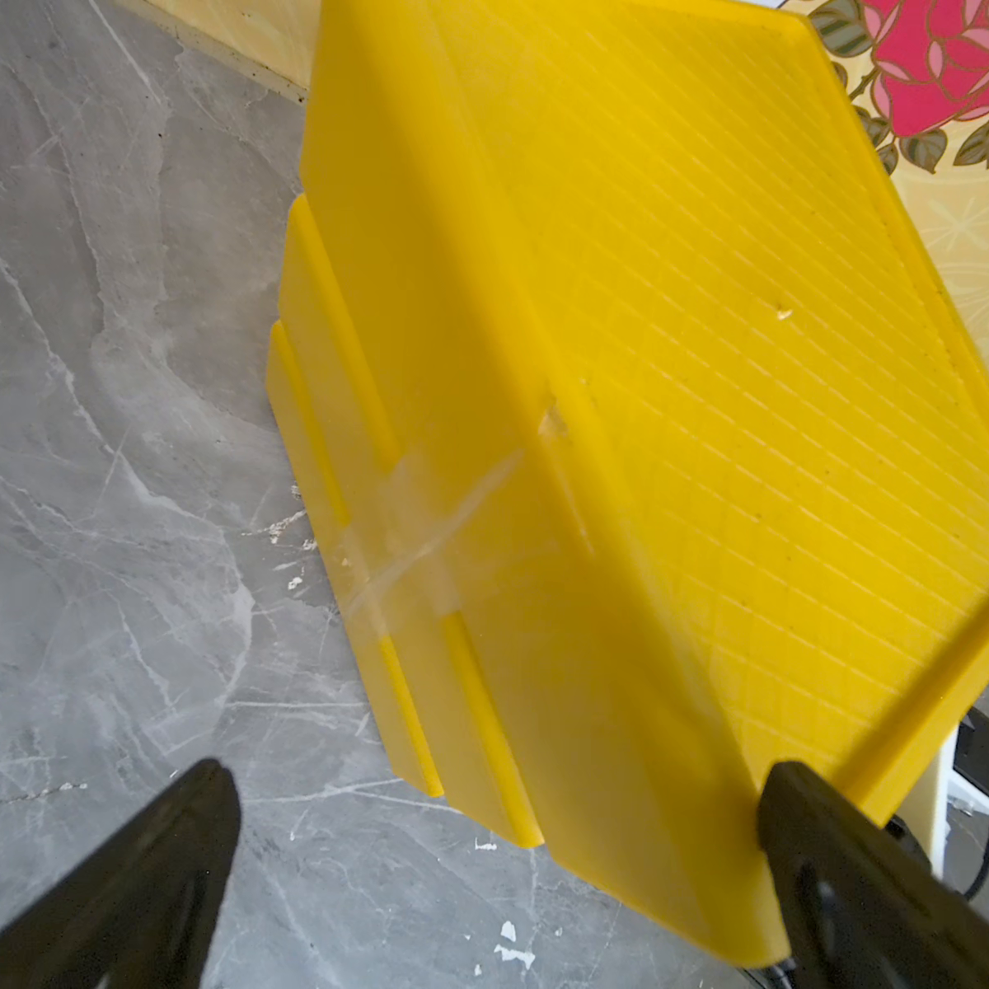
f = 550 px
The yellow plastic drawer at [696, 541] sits 6.1 centimetres from the gripper's fingertips.
